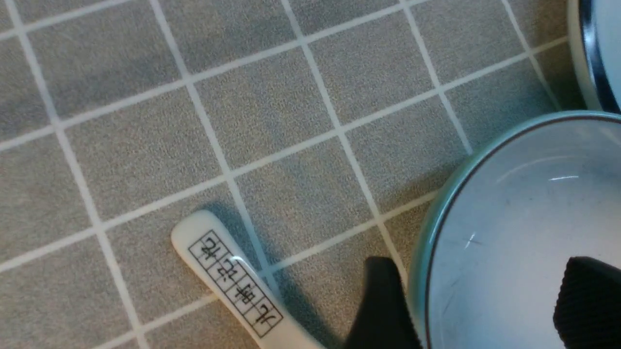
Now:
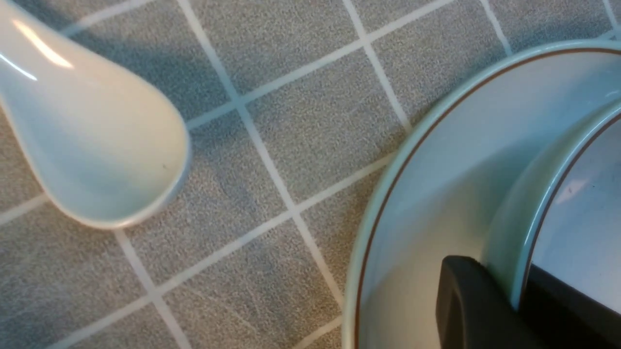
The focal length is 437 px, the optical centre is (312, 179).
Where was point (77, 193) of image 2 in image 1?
out of view
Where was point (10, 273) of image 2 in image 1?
out of view
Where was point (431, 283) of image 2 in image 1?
out of view
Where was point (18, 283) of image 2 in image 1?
out of view
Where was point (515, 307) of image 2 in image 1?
on the gripper
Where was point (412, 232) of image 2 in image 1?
out of view
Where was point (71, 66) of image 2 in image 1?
out of view
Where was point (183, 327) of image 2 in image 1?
out of view
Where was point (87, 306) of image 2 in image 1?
out of view
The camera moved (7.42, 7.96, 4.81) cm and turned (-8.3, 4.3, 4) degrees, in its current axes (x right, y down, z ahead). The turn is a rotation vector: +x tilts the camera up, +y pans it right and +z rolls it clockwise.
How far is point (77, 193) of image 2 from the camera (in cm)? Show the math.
Match in image 1: out of view, so can't triangulate
Estimated depth ≈ 10.8 cm
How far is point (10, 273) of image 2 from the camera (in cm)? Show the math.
Match in image 1: out of view, so can't triangulate
Estimated depth ≈ 11.7 cm
